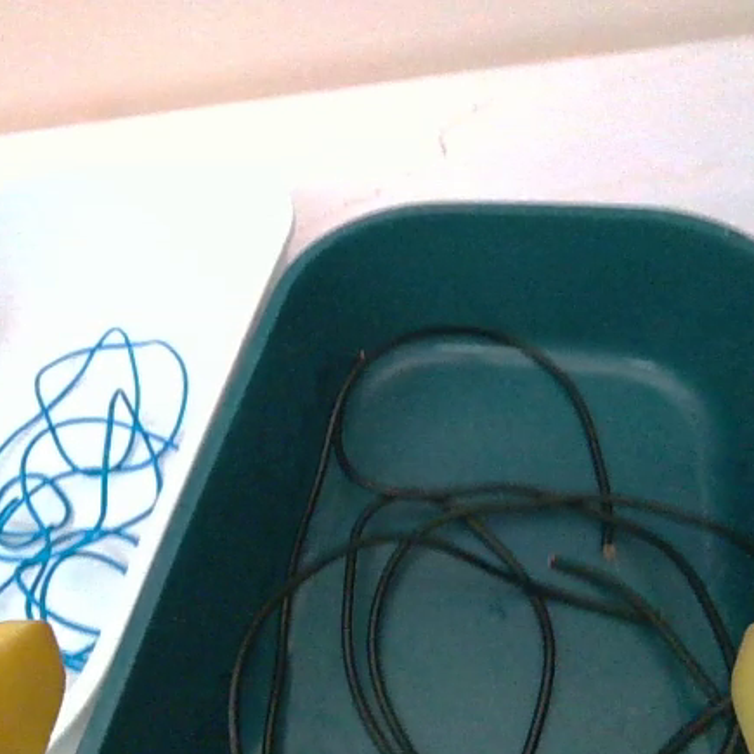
### Tell the distance of the fingers tips to the white tray near (16, 276). In cm, please. Tell me briefly.
29.4 cm.

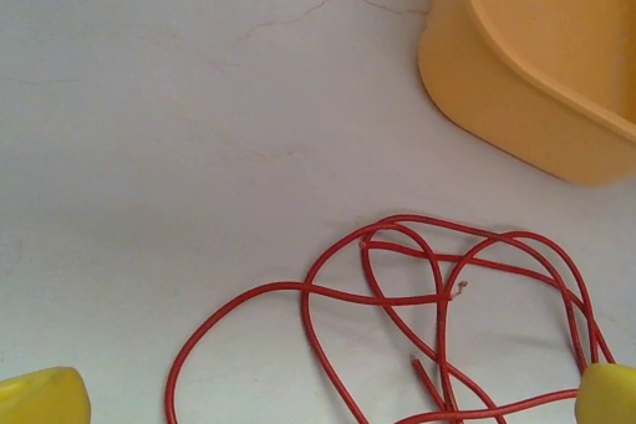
### Tell the distance of the fingers tips to the orange bin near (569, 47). In cm, please. Tell me briefly.
30.8 cm.

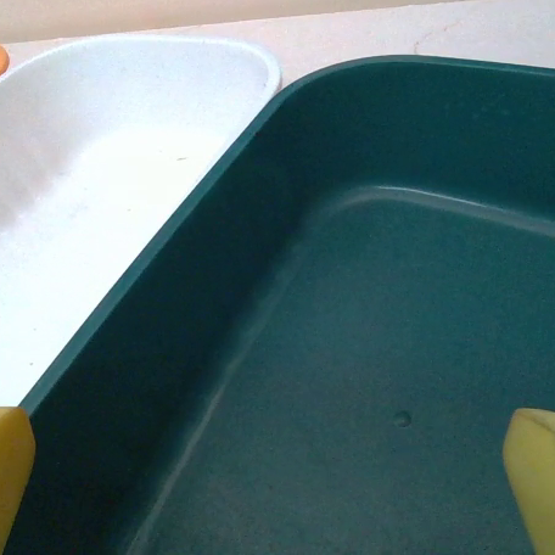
### Tell the distance of the fingers tips to the dark green tray near (411, 259). In cm, please. Tell me briefly.
13.5 cm.

